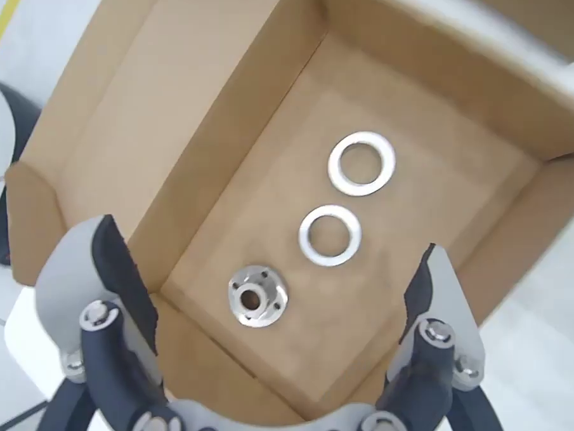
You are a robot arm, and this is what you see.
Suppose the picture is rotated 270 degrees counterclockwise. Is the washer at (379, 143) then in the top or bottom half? bottom
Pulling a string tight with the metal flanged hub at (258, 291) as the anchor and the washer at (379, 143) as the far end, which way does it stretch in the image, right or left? right
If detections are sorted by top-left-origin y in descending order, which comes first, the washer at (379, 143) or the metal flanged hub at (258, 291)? the metal flanged hub
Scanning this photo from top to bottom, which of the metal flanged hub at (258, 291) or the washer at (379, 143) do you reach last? the metal flanged hub
